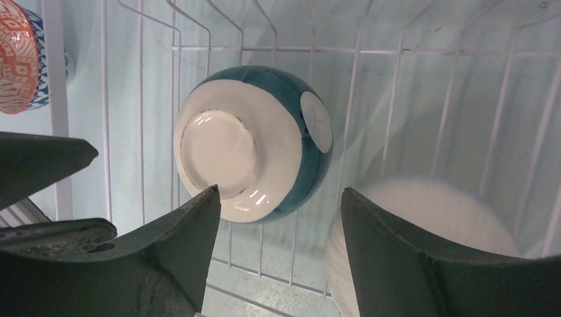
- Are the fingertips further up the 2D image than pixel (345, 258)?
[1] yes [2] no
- 1
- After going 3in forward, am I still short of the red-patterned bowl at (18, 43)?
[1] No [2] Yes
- 2
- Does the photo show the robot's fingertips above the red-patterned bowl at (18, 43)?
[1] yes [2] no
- 2
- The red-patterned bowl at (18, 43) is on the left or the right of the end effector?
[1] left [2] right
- 1
